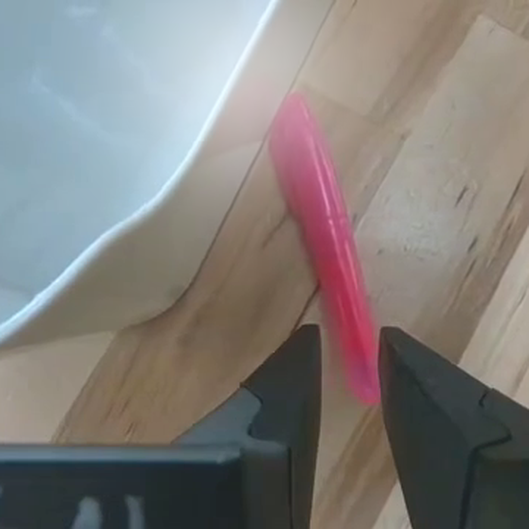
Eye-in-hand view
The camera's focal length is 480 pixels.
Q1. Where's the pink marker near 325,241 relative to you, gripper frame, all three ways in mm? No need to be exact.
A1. Left 7 mm, then up 17 mm, then forward 30 mm.

